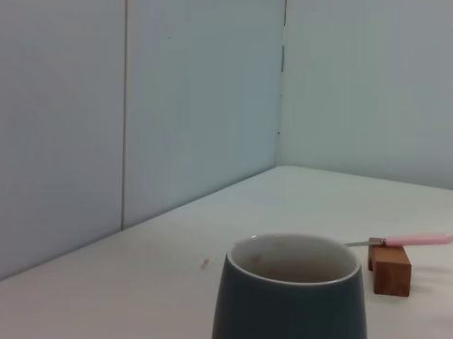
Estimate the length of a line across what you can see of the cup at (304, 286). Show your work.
Actual size ~ 8.0 cm
Edges: (220, 286), (362, 286)
Size in pixels = 362 - 220 = 142 px
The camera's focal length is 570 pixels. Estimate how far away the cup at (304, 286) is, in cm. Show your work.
Distance from the camera = focal length * actual size / size in pixels = 570 * 8.0 / 142 = 32.1 cm
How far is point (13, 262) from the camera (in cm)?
50.0
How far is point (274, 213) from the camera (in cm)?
70.0
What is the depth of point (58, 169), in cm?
53.3
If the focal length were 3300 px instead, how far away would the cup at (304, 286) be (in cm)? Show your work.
Distance from the camera = focal length * actual size / size in pixels = 3300 * 8.0 / 142 = 185.9 cm
